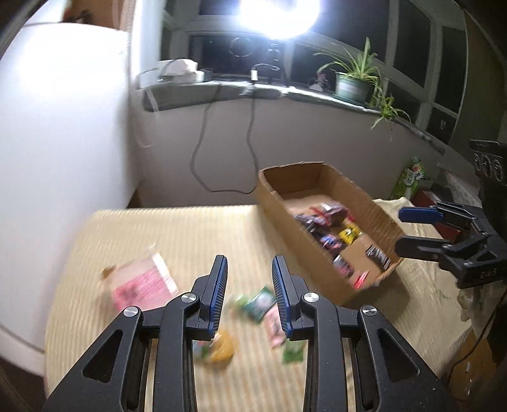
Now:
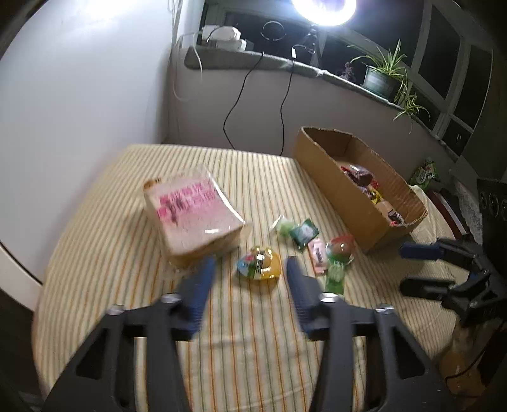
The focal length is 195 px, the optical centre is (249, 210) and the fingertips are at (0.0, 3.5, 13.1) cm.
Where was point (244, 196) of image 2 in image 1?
[199, 269]
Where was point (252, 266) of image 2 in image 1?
[204, 348]
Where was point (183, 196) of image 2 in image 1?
[135, 286]
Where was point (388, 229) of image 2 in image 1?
[354, 293]
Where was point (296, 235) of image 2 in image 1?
[251, 309]
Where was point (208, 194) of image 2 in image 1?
[156, 283]
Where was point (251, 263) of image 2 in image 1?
[204, 346]
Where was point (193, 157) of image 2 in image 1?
[151, 224]
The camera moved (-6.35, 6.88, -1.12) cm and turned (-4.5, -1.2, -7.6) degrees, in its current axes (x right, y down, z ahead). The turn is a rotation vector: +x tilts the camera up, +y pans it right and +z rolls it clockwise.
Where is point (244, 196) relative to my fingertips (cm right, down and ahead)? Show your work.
Match in image 1: (199, 269)
Lens distortion: small
Without the rotation = (199, 269) rotated by (4.5, 1.2, 7.6) degrees = (198, 246)
Shift in y = 246 − 196 = 50 px
Pixels from centre = 246 − 210 = 36 px
Depth = (focal length × move down − pixels from centre × move ahead) ÷ shift = (195 × 6.88 − 36 × (-1.12)) ÷ 50 = (1341.6 − (-40.32)) ÷ 50 = 1381.92 ÷ 50 = 27.6 cm
Right of the camera = (x − centre x) × depth ÷ focal length = (244 − 249) × 27.6 ÷ 195 = -0.7 cm
Down from the camera = (y − centre y) × depth ÷ focal length = (196 − 210) × 27.6 ÷ 195 = -2.0 cm
From the fingertips = (right, down, depth) − fingertips = (-0.7, -2.0, 27.6) − (0.0, 3.5, 13.1) = (-0.7, -5.5, 14.5) cm
Between the fingers? no
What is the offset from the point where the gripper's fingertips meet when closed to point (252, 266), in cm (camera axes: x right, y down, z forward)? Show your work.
Match in image 1: (204, 348)
Lens distortion: too large to triangulate
Estimated depth ≈ 18.2 cm
Right of the camera = (x − centre x) × depth ÷ focal length = (252 − 249) × 18.2 ÷ 195 = 0.3 cm
Down from the camera = (y − centre y) × depth ÷ focal length = (266 − 210) × 18.2 ÷ 195 = 5.2 cm
From the fingertips = (right, down, depth) − fingertips = (0.3, 5.2, 18.2) − (0.0, 3.5, 13.1) = (0.3, 1.7, 5.1) cm
Between the fingers? no
